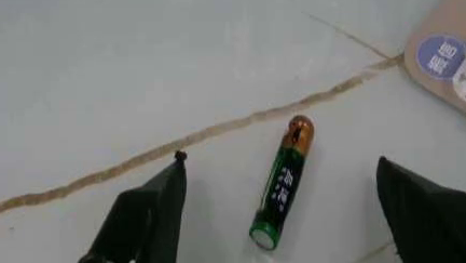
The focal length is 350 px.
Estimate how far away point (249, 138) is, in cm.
14.2
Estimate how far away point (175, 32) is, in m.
0.182
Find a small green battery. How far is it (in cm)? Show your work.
Position in the image: (280, 194)
Endpoints: (268, 177), (298, 187)
Apparent size = sqrt((298 - 268)**2 + (187 - 177)**2) = 32 px
Real size ~ 1.1 cm
Distance from the camera = focal length * real size / apparent size = 350 * 1.1 / 32 = 12.0 cm
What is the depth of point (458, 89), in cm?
14.7
